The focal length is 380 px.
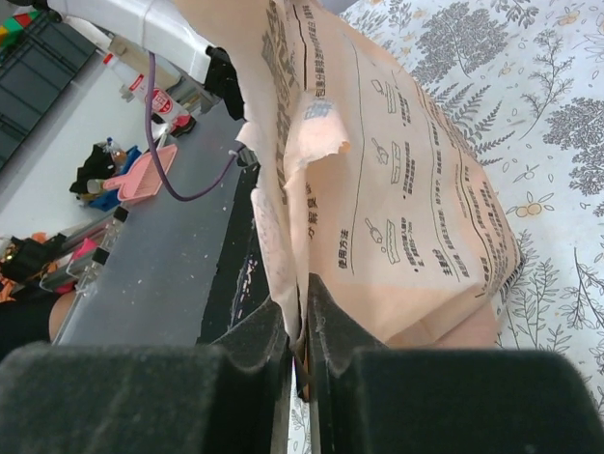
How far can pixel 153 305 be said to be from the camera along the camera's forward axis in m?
0.540

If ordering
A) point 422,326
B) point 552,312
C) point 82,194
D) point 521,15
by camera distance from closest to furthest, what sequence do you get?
1. point 422,326
2. point 552,312
3. point 521,15
4. point 82,194

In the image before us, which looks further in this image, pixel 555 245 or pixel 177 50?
pixel 177 50

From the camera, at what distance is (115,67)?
846 millimetres

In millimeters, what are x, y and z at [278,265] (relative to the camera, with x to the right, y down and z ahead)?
(-7, 11, 109)

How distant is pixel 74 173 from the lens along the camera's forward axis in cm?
232.8

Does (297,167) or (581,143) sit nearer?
(297,167)

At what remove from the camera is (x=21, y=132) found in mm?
2134

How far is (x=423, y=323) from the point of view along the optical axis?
16.5cm

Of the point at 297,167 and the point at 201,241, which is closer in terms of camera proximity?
the point at 297,167

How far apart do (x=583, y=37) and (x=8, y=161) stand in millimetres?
2574

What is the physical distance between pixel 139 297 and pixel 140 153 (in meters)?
2.072

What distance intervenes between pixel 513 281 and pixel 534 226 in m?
0.044

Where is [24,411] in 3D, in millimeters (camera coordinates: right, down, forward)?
(-23, 15, 31)

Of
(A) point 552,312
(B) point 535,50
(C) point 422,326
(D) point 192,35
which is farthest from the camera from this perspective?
(D) point 192,35

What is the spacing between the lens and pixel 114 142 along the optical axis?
2.382 m

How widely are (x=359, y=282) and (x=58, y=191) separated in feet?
8.429

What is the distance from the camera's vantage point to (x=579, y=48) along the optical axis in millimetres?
319

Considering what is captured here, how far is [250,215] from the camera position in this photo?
0.506 meters

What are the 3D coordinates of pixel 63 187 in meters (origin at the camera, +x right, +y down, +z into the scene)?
(-1.432, -0.234, 2.263)

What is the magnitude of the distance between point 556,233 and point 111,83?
2986 millimetres

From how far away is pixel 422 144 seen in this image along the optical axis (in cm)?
20.6

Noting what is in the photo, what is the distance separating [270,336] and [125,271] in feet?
2.170
